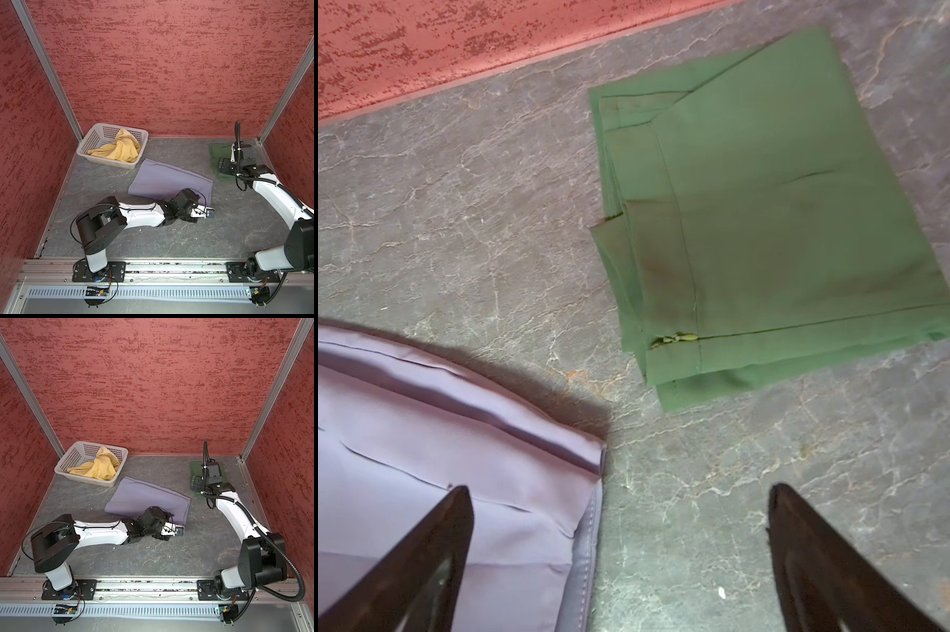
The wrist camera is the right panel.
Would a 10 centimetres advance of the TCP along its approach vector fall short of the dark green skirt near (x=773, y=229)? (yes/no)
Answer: yes
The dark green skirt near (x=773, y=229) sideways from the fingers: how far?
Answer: 10.4 centimetres right to line up with the dark green skirt near (x=773, y=229).
